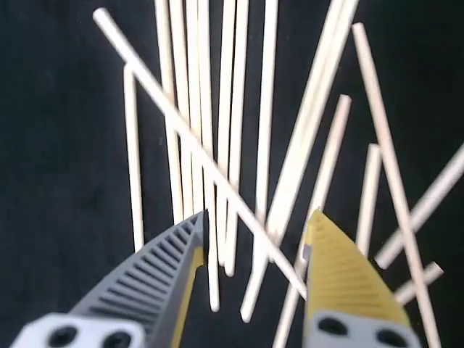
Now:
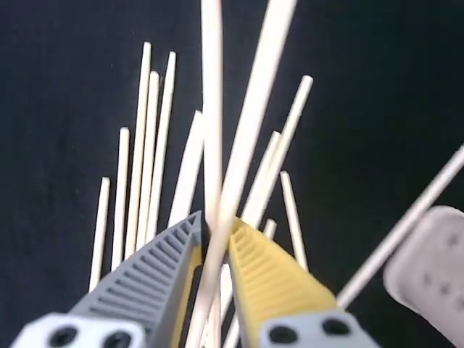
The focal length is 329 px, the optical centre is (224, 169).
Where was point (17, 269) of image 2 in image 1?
[40, 188]
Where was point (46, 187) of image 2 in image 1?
[50, 84]
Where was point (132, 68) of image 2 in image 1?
out of view
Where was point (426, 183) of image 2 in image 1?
out of view
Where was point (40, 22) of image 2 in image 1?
out of view
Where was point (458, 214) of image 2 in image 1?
out of view
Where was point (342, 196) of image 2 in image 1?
[436, 44]
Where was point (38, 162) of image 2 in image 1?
[31, 51]
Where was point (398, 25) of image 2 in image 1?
out of view
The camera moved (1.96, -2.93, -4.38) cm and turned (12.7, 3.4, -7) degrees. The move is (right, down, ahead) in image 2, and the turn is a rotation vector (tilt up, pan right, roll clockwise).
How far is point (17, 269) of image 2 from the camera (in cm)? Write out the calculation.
In image 1: (40, 188)
Lens distortion: small
With the camera's turn undone = (40, 188) rotated by (-12.7, -3.4, 7) degrees = (1, 239)
Disparity in y = 239 − 269 = -30 px
Pixels from centre = 239 − 169 = 70 px
Depth = (focal length × move down − pixels from centre × move ahead) / disparity = (329 × (-2.93) − 70 × (-4.38)) / (-30) = (-963.97 − (-306.6)) / (-30) = -657.37 / (-30) = 21.9 cm
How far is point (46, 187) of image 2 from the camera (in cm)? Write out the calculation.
In image 1: (50, 84)
Lens distortion: small
With the camera's turn undone = (50, 84) rotated by (-12.7, -3.4, 7) degrees = (39, 136)
Disparity in y = 136 − 187 = -51 px
Pixels from centre = 136 − 169 = -33 px
Depth = (focal length × move down − pixels from centre × move ahead) / disparity = (329 × (-2.93) − (-33) × (-4.38)) / (-51) = (-963.97 − 144.54) / (-51) = -1108.51 / (-51) = 21.7 cm
